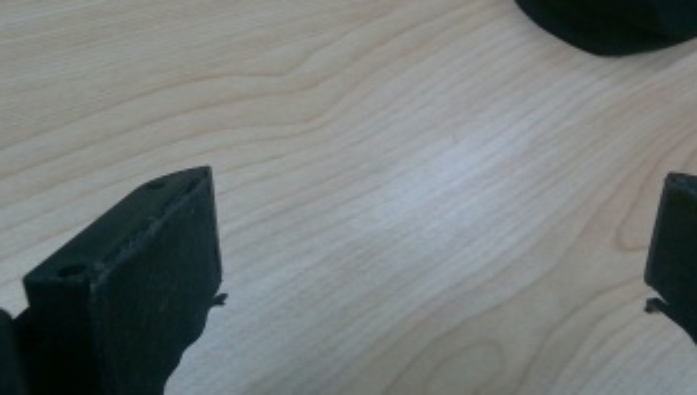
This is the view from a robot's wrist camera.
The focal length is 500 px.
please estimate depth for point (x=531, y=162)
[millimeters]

166 mm

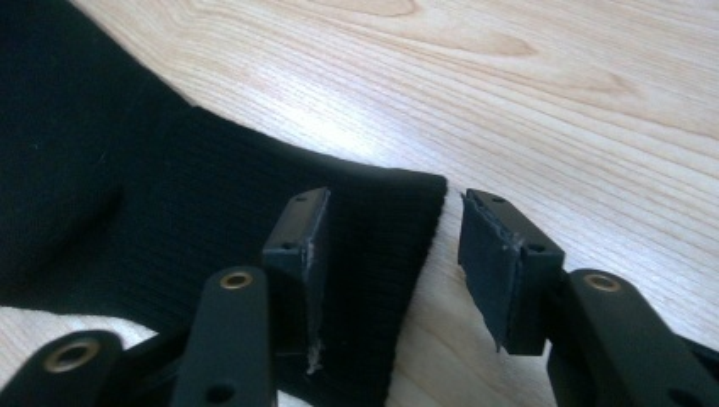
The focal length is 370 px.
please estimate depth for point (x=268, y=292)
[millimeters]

66 mm

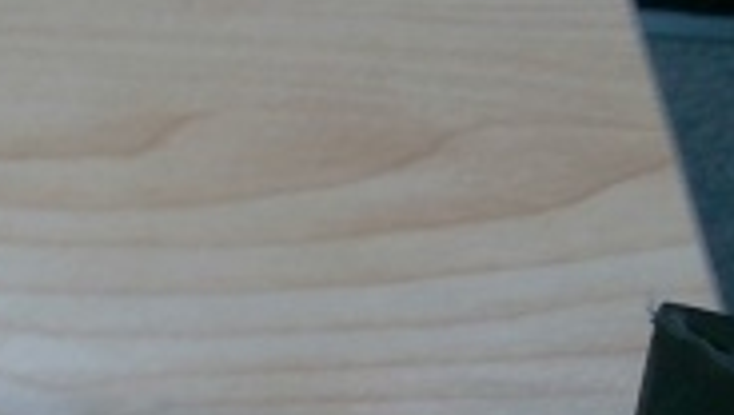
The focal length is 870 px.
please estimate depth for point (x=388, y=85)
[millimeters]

191 mm

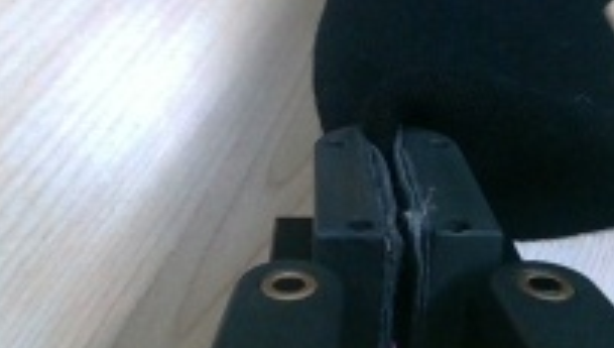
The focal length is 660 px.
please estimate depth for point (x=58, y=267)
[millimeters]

173 mm

